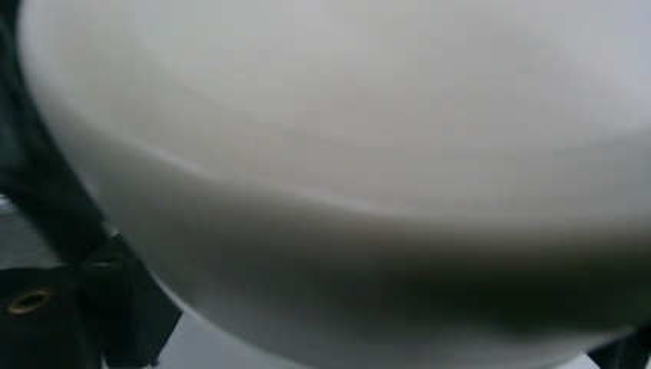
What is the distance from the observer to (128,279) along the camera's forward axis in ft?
0.189

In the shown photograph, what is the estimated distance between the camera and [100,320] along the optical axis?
0.187 ft
